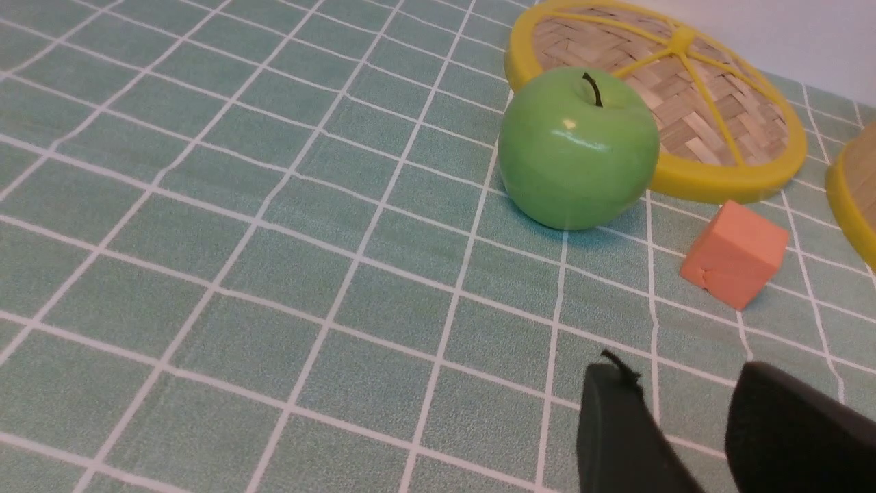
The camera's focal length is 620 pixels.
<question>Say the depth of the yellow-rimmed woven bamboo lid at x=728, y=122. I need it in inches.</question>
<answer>It's about 15.9 inches away.</answer>
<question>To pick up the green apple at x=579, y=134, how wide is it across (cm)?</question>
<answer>Around 7.7 centimeters across.</answer>
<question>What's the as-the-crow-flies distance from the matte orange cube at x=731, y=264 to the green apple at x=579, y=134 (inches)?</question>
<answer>About 4.1 inches apart.</answer>
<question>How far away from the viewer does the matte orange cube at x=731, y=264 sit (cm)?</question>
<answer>Roughly 31.0 centimeters.</answer>
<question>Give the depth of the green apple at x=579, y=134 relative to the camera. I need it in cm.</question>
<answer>28.4 centimeters.</answer>
